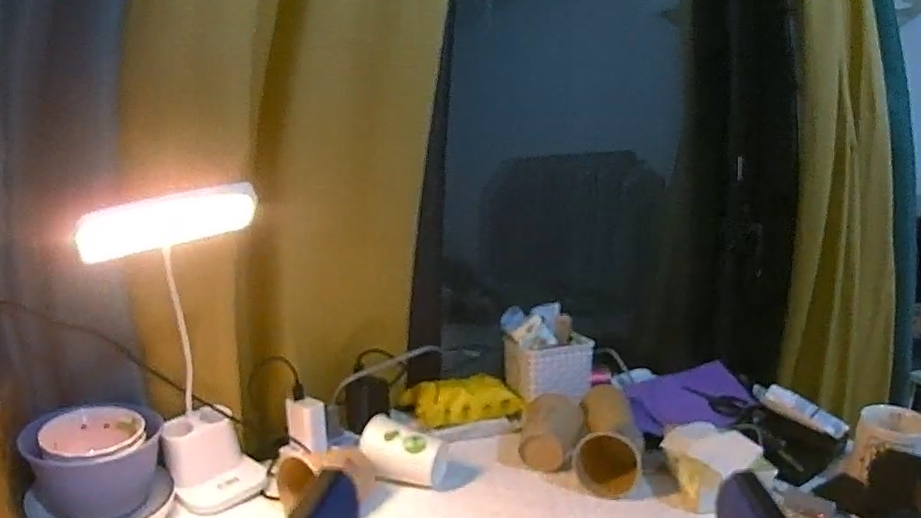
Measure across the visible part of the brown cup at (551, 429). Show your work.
Real span: about 9.5 cm
Edge pixels: (542, 471), (559, 394)
Span in pixels = sqrt((559 - 542)^2 + (471 - 394)^2) = 79 px
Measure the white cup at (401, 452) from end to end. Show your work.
Real span: about 9.5 cm
Edge pixels: (360, 436), (443, 469)
Span in pixels = sqrt((443 - 360)^2 + (469 - 436)^2) = 89 px
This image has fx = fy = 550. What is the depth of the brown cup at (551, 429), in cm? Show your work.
Depth = focal length * real span / span in pixels = 550 * 9.5 / 79 = 66.1 cm
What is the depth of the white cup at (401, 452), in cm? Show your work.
Depth = focal length * real span / span in pixels = 550 * 9.5 / 89 = 58.7 cm
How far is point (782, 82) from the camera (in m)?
1.14
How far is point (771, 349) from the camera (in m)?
1.24
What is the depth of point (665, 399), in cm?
75.0
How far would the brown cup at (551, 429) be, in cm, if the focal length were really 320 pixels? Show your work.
Depth = focal length * real span / span in pixels = 320 * 9.5 / 79 = 38.5 cm
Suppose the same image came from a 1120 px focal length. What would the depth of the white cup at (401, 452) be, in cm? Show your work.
Depth = focal length * real span / span in pixels = 1120 * 9.5 / 89 = 119.6 cm
